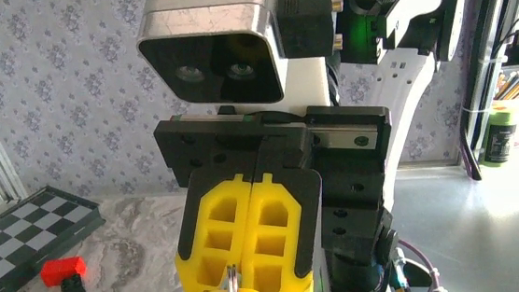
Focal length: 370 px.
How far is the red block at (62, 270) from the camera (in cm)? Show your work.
Physical size ≈ 6.8 cm
Opposite edges: (41, 275), (85, 266)
Apparent size = sqrt((85 - 41)^2 + (275 - 266)^2) = 45 px
Depth = focal length * physical size / apparent size = 370 * 6.8 / 45 = 55.9 cm
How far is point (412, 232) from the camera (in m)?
0.577
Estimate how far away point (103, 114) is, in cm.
78.5
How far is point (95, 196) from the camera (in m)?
0.839
